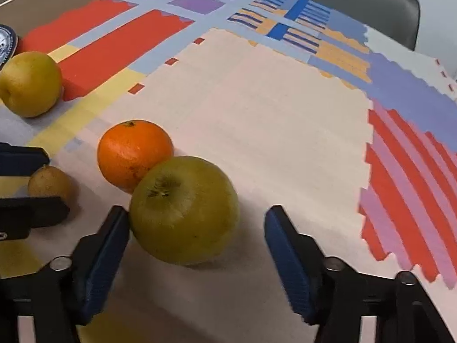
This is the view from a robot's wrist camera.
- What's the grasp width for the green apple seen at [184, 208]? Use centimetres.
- The width of the green apple seen at [184, 208] is 4.6cm.
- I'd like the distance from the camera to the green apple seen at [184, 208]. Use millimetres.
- The green apple seen at [184, 208] has a depth from the camera of 100mm.
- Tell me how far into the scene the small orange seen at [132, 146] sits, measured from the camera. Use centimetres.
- In this image, the depth of the small orange seen at [132, 146] is roughly 13.1cm.
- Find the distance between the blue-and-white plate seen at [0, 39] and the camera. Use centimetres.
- Along the camera's viewing axis, the blue-and-white plate seen at [0, 39] is 23.7cm out.
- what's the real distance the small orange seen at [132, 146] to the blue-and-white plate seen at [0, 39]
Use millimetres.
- Taking depth into account, the small orange seen at [132, 146] and the blue-and-white plate seen at [0, 39] are 250mm apart.
